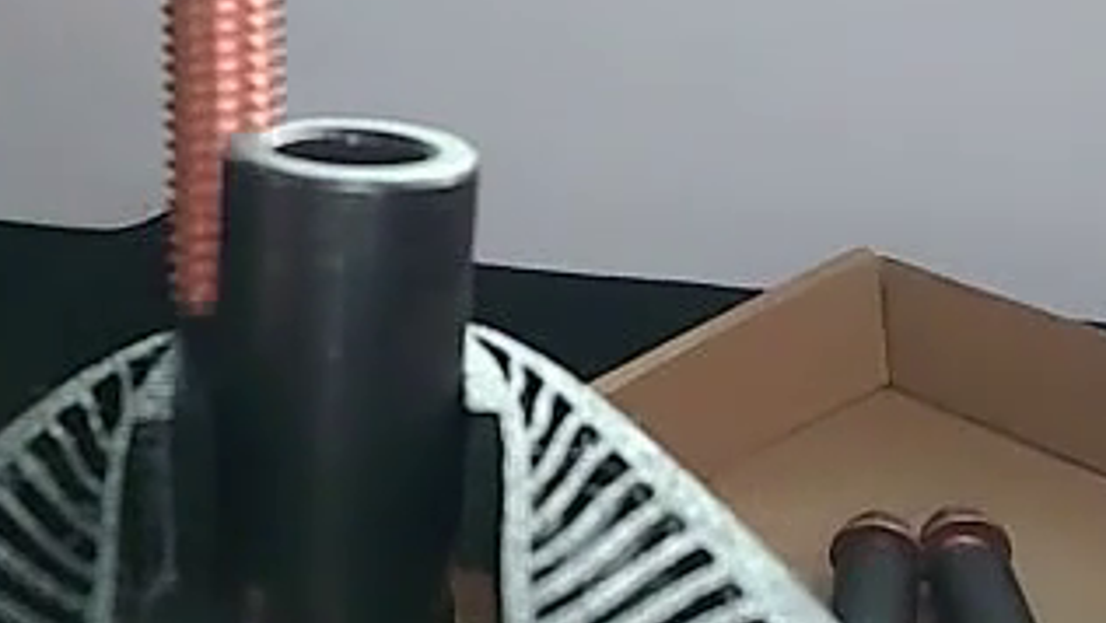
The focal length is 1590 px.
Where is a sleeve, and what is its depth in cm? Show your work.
Position in the image: (344, 341)
Endpoints: (184, 380), (460, 393)
Size in the image = sqrt((460 - 184)^2 + (393 - 380)^2) = 276 px
Real size: about 2.2 cm
Distance = focal length * real size / size in the image = 1590 * 2.2 / 276 = 12.7 cm
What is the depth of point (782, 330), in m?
0.424
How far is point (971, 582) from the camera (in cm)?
34.2
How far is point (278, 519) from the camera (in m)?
0.123
